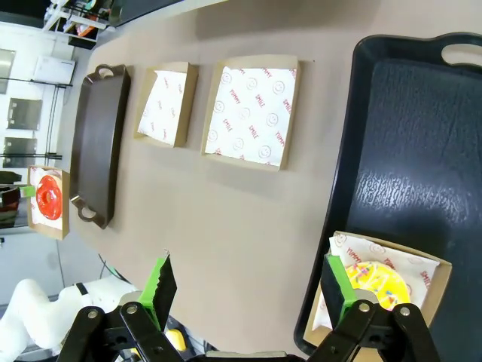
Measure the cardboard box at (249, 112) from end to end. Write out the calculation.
True size ≈ 15.6 cm
Endpoints: (241, 165), (259, 55)
Size in the image = √((259 − 241)² + (165 − 55)²) = 111 px
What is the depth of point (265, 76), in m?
0.353
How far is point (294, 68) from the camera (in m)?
0.324
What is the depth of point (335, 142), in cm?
30.6
